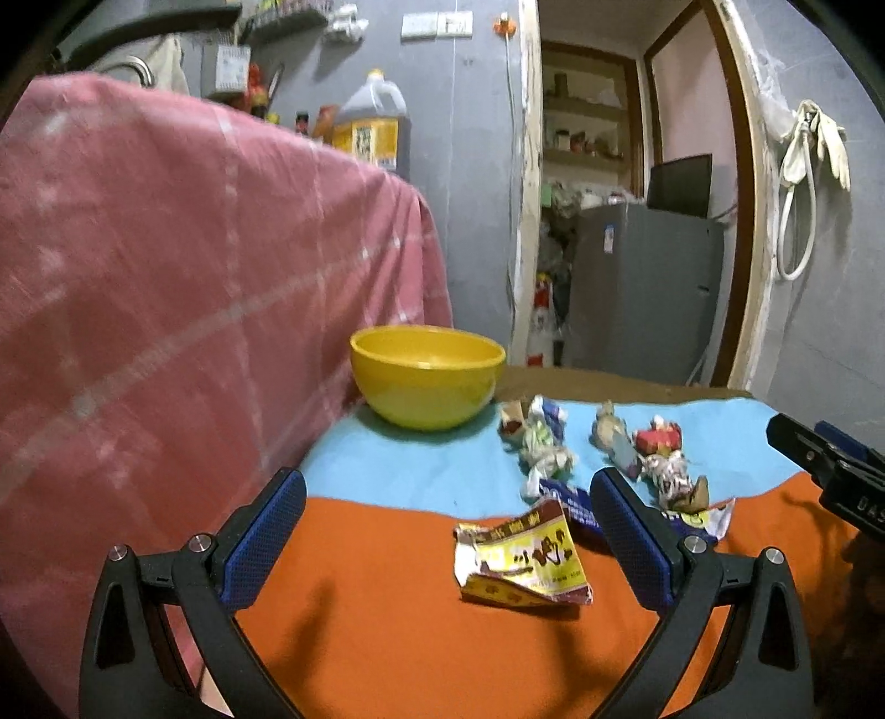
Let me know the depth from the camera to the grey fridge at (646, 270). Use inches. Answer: The camera is 38.7 in from the grey fridge at (646, 270).
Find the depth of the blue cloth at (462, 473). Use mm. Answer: Approximately 235 mm.
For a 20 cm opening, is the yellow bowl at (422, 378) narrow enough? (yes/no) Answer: Yes.
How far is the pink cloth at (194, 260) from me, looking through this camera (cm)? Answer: About 11.8 cm.
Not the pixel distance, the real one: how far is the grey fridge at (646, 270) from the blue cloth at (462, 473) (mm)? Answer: About 1098 mm.
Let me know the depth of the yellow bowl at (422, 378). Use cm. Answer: 24.2 cm.
